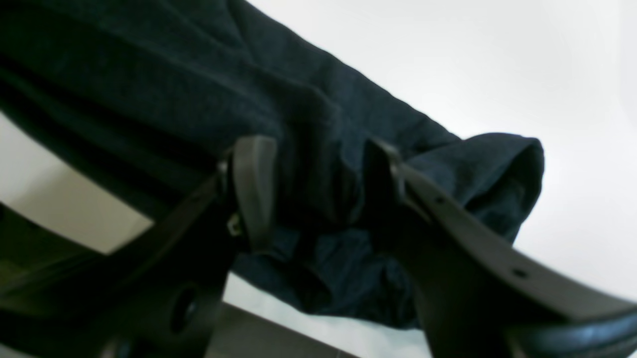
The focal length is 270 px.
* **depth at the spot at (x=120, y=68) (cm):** 12.6
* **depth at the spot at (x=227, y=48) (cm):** 13.6
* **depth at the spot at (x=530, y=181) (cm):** 15.5
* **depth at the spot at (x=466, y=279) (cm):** 6.0
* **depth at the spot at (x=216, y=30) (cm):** 13.6
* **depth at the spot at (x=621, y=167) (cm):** 20.1
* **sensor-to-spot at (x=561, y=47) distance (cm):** 19.2
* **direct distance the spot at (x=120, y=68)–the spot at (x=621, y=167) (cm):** 33.1
